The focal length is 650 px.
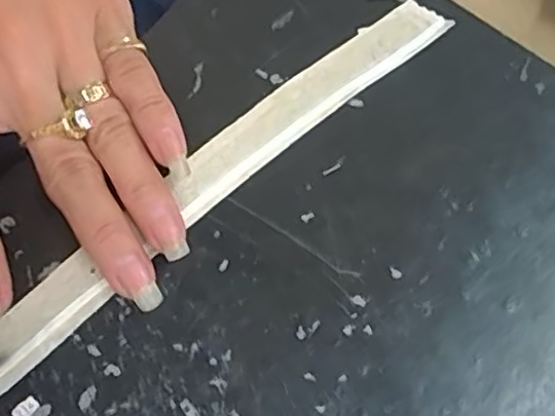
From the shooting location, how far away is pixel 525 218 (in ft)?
0.71

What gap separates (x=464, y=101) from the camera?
0.23 m

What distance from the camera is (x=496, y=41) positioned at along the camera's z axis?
0.776ft

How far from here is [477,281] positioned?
21.1cm

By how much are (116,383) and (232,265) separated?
5.1 centimetres

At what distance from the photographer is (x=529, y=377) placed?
7.86 inches

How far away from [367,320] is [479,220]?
5.2cm

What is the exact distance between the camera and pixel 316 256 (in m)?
0.21

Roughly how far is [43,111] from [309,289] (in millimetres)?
101

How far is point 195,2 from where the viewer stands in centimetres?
24.5

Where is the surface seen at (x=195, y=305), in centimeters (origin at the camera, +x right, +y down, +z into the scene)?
(-2.6, 3.1, 21.0)

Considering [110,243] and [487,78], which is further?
[487,78]

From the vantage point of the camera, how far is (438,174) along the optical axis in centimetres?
22.2

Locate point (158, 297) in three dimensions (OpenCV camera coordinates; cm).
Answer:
(-3.7, 2.8, 20.4)

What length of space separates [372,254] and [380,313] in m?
0.02

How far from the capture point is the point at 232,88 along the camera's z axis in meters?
0.23

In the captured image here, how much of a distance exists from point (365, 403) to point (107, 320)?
85 millimetres

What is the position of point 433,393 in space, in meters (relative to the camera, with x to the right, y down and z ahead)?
(0.049, 0.058, 0.199)

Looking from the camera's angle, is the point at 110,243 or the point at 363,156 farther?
the point at 363,156

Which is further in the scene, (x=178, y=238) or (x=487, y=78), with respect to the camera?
(x=487, y=78)

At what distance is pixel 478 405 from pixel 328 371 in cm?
4.8
